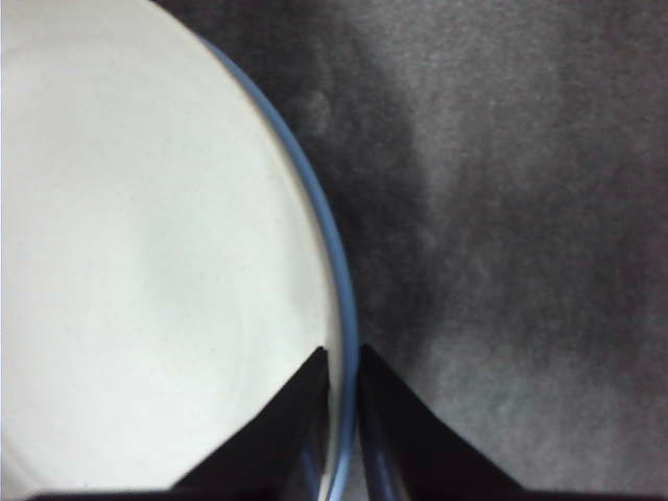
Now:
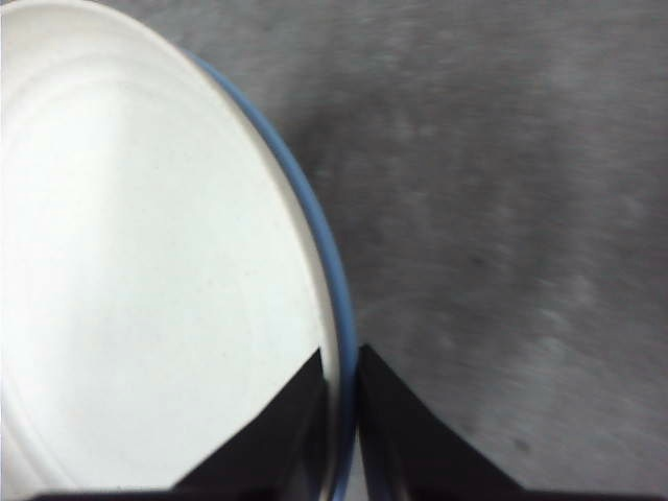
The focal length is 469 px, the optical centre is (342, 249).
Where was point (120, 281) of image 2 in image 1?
out of view
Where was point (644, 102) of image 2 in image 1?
out of view
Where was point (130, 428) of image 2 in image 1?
out of view
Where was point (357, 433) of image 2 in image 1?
on the gripper
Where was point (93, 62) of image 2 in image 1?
out of view
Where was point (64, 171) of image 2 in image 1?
out of view
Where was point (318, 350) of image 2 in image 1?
moved
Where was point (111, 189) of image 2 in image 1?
out of view
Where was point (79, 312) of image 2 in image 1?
out of view
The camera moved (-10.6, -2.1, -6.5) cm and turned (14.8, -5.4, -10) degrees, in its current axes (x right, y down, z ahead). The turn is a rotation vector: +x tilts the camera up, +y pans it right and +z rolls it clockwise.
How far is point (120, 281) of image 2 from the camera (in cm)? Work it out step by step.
In image 1: out of view, so can't triangulate
Depth ≈ 17.9 cm
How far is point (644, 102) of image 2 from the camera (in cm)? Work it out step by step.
In image 1: out of view, so can't triangulate
Depth ≈ 22.9 cm
